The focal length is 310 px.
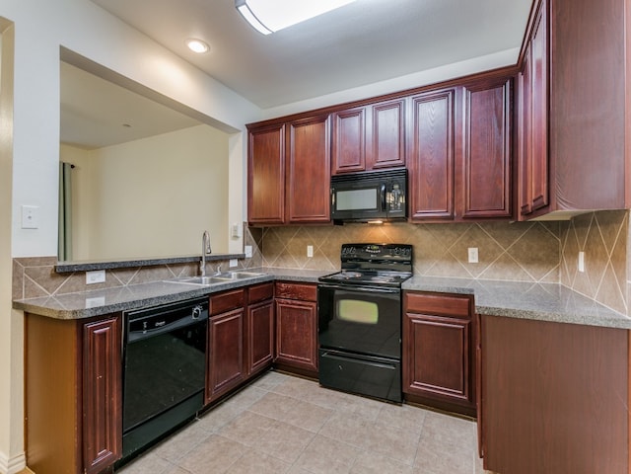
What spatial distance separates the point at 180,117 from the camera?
3.80 m

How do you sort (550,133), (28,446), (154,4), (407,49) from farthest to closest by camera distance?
(407,49), (154,4), (28,446), (550,133)

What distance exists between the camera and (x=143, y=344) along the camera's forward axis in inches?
67.4

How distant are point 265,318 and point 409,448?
4.70 feet

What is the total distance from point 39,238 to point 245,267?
5.86 ft

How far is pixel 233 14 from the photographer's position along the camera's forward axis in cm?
204

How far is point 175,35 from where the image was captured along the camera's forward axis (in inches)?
88.1

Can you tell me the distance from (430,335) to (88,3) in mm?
3085

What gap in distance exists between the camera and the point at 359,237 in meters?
3.04

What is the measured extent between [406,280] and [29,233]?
2389 millimetres

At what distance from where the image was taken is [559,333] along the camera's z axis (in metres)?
1.36

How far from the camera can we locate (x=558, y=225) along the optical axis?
2.35 m

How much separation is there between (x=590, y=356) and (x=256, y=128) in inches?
121

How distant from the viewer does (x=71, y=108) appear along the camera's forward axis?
11.7 ft

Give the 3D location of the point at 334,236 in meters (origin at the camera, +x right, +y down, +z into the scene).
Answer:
(0.20, -0.01, 3.18)

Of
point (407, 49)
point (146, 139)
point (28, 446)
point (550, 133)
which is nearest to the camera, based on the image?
point (550, 133)

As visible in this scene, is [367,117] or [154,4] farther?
[367,117]

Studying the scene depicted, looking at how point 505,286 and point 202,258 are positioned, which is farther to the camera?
point 202,258

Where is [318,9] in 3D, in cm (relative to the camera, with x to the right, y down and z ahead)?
(2, -125, 171)

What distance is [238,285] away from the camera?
240cm

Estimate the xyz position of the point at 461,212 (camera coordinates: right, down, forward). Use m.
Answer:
(1.11, -0.18, 2.36)

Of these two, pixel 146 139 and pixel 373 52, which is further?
pixel 146 139

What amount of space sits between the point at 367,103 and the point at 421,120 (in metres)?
0.50
